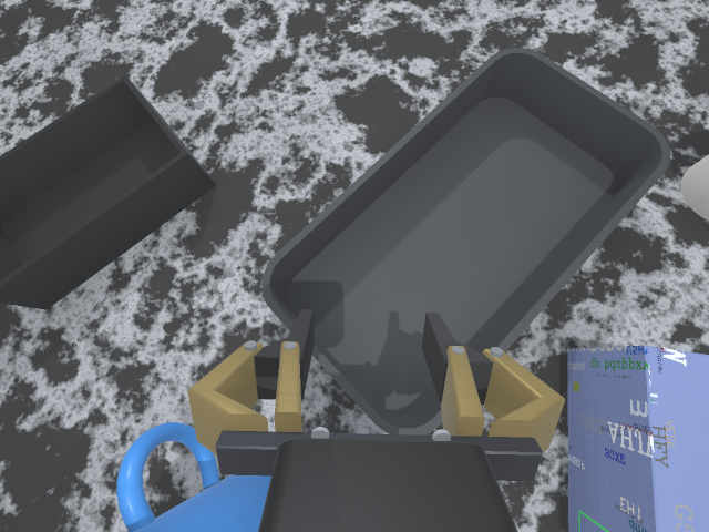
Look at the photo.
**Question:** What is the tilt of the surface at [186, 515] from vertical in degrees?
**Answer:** 4

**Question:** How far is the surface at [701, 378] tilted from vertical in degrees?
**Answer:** 90

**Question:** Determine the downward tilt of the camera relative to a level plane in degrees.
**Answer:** 74

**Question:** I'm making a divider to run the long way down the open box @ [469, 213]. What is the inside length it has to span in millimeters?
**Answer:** 262

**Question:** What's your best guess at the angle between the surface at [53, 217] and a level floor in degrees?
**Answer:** 0

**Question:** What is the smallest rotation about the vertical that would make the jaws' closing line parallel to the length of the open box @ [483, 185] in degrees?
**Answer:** 46

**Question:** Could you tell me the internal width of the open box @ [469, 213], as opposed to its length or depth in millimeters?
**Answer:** 134

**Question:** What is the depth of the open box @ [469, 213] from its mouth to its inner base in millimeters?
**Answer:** 44

